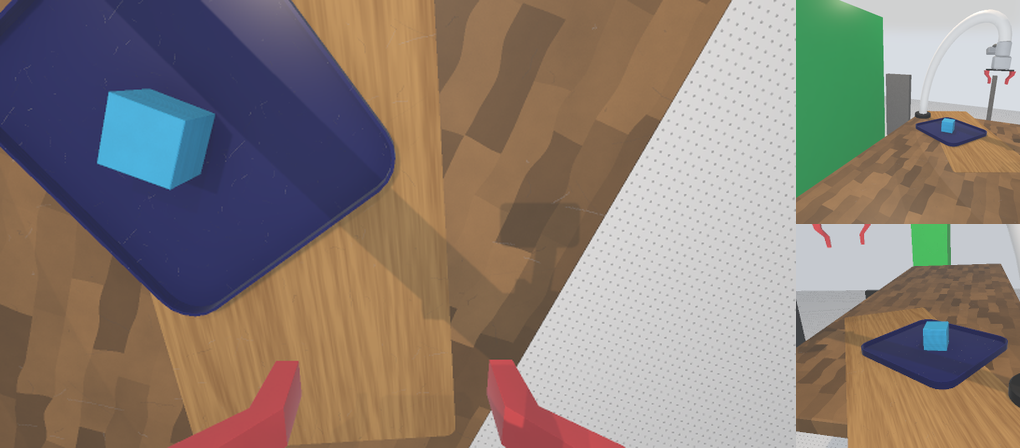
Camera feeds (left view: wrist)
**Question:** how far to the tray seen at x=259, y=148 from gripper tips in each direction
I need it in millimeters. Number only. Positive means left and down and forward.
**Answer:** [102, -35, 220]

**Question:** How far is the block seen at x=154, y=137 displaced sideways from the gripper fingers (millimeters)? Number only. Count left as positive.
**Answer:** 153

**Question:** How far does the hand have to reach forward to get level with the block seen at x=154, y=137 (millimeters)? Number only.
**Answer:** 173

